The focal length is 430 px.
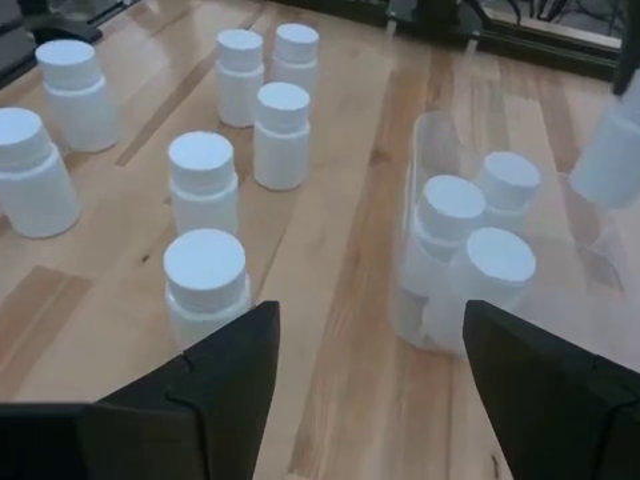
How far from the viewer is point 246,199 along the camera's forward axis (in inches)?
12.75

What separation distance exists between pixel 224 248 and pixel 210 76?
295 millimetres

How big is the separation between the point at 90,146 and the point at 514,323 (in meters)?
0.33

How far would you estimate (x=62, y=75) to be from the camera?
290 millimetres

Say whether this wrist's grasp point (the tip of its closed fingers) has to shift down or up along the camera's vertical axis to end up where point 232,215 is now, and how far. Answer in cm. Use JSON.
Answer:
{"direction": "up", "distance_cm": 3.5}

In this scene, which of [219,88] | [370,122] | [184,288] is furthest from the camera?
[370,122]

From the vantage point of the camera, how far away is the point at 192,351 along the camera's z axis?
77mm

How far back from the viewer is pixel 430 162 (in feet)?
1.26

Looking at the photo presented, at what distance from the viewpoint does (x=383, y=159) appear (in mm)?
380

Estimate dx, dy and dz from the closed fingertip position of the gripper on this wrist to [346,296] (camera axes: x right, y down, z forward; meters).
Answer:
(0.003, 0.016, 0.167)

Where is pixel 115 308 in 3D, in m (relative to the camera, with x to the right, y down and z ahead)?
(-0.117, 0.039, 0.250)

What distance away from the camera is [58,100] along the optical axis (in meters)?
0.30

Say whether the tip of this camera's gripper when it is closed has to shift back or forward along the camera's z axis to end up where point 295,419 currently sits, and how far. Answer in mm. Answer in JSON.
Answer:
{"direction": "forward", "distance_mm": 111}

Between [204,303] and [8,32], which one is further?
[8,32]

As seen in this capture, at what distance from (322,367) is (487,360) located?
0.16 meters

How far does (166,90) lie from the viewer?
0.41 metres

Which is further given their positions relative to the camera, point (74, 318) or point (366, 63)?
point (366, 63)

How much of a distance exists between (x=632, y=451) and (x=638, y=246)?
14.48 inches

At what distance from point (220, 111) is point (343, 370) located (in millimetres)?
251

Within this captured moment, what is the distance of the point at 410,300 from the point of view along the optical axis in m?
0.26

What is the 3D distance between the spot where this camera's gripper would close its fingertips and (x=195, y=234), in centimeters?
11.9

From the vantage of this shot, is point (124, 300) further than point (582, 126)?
No

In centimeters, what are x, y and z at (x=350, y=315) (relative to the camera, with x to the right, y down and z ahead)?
(1.9, 4.6, 26.7)

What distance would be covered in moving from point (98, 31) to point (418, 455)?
487 mm

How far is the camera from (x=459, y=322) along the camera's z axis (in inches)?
8.93

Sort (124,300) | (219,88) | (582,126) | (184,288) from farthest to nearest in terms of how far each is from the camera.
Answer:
(582,126) > (219,88) > (124,300) > (184,288)

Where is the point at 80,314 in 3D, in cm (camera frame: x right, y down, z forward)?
(-13.4, 4.1, 24.4)
